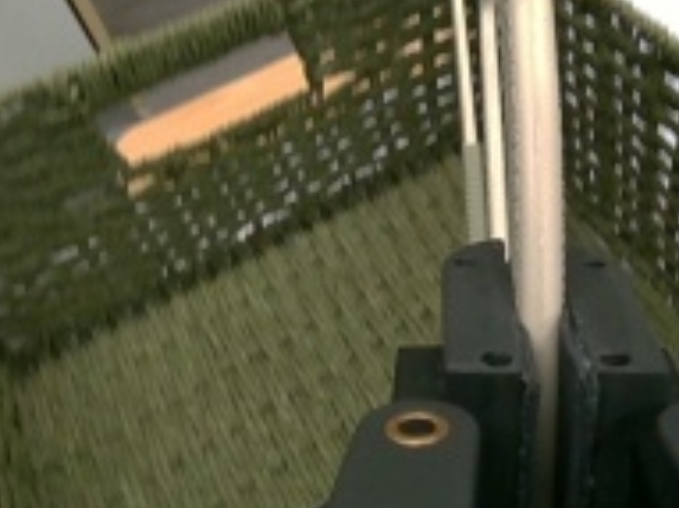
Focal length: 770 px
Q: Distance of point (x=19, y=108) from the lens? A rough figure will do.
A: ~290 millimeters
Q: Give me the direct distance from point (x=332, y=172) to point (x=19, y=108). A rough figure will do.
A: ~134 millimeters
Q: Work out how far point (x=332, y=172) is from the camera's viewpoint. A rough figure will do.
A: ~366 millimeters
Q: Work out which of point (x=311, y=179) and point (x=666, y=69) is closer to the camera.
A: point (x=666, y=69)
Q: depth of point (x=161, y=378)
A rough figure will do.
A: ~338 millimeters
